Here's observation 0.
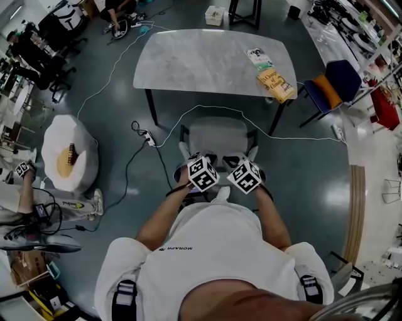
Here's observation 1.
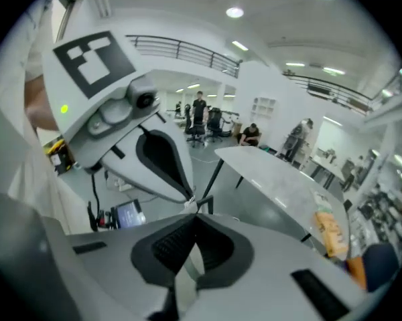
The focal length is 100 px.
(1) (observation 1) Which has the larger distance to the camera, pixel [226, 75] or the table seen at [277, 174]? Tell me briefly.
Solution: Of pixel [226, 75] and the table seen at [277, 174], the one sitting further away is pixel [226, 75].
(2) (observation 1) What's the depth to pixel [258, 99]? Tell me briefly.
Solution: Pixel [258, 99] lies at roughly 3.34 m from the camera.
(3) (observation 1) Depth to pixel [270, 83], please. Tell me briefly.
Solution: The estimated depth of pixel [270, 83] from the camera is 2.74 m.
